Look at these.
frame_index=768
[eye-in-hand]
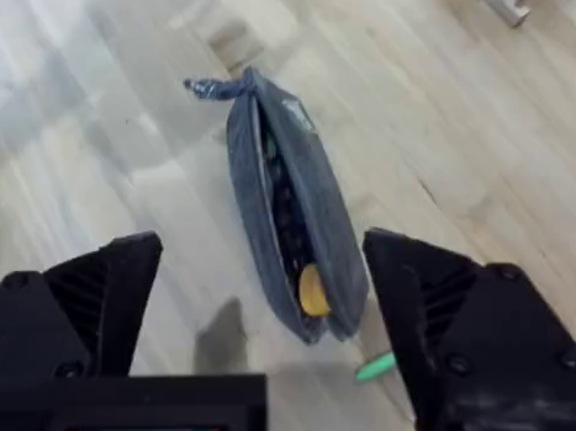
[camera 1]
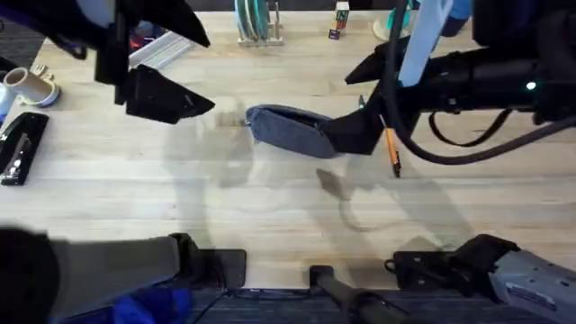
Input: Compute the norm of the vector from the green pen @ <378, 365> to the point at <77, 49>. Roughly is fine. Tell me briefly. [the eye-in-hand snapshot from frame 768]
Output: Close to 430 mm.
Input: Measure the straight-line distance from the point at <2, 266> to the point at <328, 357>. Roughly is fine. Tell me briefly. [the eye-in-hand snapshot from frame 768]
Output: approx 309 mm
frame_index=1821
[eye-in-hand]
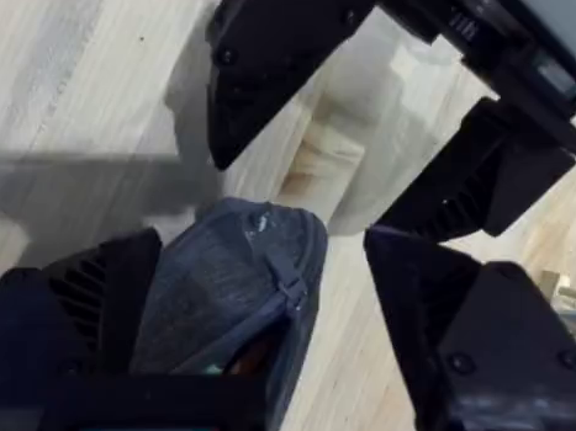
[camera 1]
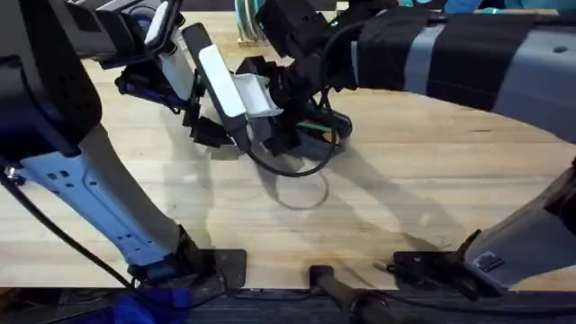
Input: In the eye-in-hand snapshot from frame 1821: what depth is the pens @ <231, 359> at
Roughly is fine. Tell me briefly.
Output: 191 mm from the camera.
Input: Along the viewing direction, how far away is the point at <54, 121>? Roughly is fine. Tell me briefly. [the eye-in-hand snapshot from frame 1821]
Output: The camera is 231 mm from the point at <54, 121>.
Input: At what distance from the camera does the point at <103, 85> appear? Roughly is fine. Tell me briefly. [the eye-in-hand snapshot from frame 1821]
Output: Roughly 239 mm from the viewpoint.
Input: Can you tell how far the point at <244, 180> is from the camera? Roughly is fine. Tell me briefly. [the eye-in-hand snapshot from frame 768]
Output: It's 338 mm away.
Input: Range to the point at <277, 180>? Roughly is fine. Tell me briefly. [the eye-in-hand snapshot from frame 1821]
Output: It's about 290 mm away.
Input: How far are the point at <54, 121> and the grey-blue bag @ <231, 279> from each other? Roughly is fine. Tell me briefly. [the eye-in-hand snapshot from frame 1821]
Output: Straight line: 127 mm.
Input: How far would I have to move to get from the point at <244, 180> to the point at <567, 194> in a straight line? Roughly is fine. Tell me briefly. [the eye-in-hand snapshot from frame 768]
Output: Close to 295 mm.
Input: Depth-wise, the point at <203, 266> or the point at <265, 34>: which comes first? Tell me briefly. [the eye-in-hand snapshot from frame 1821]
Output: Going with the point at <265, 34>.
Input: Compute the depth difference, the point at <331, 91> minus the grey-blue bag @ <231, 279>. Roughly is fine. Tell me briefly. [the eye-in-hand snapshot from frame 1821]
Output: Around 90 mm deeper.
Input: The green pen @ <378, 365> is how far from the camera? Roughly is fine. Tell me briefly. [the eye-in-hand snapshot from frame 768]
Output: It's roughly 378 mm from the lens.
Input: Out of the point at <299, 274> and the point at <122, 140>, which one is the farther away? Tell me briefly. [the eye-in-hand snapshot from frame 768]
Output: The point at <122, 140>, it's more distant.
